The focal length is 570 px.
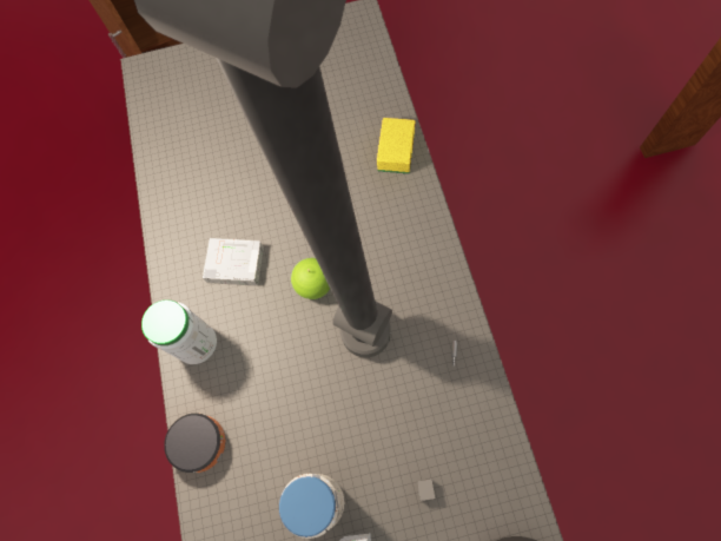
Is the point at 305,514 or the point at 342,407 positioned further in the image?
the point at 342,407

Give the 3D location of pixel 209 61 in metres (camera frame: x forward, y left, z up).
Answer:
(1.123, 0.300, 0.413)

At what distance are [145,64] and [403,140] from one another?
0.555 meters

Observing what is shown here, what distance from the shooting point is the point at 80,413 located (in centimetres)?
183.9

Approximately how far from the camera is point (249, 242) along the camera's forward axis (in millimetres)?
953

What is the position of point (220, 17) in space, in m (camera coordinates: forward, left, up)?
(0.212, 0.052, 0.095)

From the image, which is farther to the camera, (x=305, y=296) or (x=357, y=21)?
(x=357, y=21)

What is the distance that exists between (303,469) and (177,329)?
0.281m

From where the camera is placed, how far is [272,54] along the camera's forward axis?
215mm

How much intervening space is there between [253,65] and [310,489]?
627 millimetres

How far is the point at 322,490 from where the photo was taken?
733 mm

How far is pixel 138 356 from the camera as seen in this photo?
189.3 centimetres

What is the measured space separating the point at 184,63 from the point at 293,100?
37.95 inches

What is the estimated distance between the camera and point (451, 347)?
0.895 m

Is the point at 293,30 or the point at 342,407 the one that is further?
the point at 342,407

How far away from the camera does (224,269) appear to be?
0.939 m

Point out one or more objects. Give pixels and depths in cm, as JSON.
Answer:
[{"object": "jar", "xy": [311, 505], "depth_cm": 72.8}, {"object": "box", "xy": [233, 262], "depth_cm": 94.3}, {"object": "sponge", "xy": [396, 145], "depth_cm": 98.9}]

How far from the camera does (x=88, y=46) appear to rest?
93.01 inches
